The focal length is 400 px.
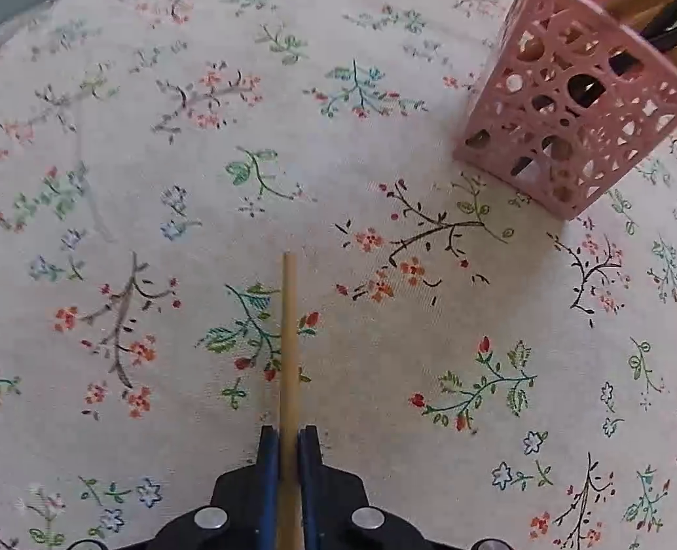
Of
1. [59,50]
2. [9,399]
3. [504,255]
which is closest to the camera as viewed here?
[9,399]

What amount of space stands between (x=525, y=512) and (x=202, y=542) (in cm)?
14.5

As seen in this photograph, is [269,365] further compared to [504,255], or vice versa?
[504,255]

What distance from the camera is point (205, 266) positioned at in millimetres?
160

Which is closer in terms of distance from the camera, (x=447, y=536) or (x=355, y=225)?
(x=447, y=536)

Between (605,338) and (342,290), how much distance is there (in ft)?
0.465

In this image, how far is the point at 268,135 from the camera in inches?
7.41

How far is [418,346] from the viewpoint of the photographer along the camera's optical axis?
0.527 ft

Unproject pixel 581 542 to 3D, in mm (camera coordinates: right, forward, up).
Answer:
(125, 137, -120)

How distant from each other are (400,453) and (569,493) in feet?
0.298

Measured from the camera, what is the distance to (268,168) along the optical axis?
181 mm

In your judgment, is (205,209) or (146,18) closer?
(205,209)

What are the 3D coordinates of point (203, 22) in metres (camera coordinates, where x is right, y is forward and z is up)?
(-0.082, 0.222, 0.174)

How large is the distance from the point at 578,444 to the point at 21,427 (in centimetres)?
25.3

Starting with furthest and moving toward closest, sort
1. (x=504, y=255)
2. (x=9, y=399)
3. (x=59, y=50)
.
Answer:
(x=59, y=50), (x=504, y=255), (x=9, y=399)

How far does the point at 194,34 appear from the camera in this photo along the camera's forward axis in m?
0.216

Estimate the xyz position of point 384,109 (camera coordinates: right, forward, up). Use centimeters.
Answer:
(2.6, 20.5, 9.0)

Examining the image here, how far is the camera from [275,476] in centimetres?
8.9

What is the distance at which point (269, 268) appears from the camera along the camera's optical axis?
16.3cm

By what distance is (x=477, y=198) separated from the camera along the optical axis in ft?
0.631

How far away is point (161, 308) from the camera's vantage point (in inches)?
5.95

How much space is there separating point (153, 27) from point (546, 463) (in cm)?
34.0

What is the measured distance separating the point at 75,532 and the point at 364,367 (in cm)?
13.7
